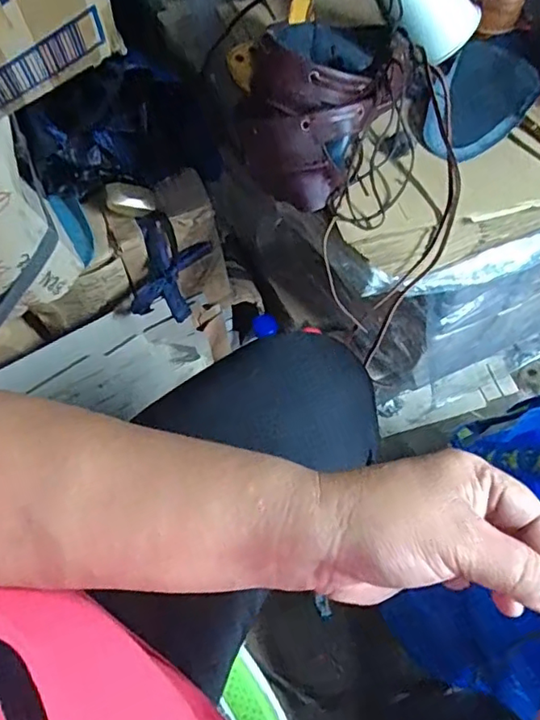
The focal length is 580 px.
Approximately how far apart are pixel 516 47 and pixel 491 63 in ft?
0.12

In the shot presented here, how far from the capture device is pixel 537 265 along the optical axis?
1.878 feet

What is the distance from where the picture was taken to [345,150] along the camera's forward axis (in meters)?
0.48

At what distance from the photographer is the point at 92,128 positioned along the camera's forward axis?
547 millimetres

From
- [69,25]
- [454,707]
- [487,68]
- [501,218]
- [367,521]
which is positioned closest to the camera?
[367,521]

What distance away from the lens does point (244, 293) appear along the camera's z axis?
2.428 ft

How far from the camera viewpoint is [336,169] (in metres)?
0.49

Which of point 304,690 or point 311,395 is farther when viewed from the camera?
point 304,690

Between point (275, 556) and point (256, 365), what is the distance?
216 millimetres

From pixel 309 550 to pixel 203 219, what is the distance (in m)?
0.44

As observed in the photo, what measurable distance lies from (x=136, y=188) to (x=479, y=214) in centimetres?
33.5

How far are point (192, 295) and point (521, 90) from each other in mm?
409

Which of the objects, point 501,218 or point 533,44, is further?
point 533,44

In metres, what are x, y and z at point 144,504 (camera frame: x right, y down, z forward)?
(-0.055, 0.064, 0.253)

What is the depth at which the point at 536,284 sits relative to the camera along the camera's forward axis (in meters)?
0.61

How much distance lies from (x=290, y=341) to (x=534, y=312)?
1.266 feet

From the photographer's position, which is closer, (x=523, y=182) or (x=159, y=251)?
(x=523, y=182)

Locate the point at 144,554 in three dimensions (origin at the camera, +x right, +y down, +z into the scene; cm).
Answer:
(-5.5, 8.5, 25.2)

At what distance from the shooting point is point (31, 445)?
0.858 ft

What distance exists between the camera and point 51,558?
0.26m

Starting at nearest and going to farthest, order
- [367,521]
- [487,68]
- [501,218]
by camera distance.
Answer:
[367,521], [501,218], [487,68]

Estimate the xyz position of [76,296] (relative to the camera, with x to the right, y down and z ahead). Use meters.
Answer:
(-0.204, -0.066, 0.612)

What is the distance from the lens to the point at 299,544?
0.24 meters
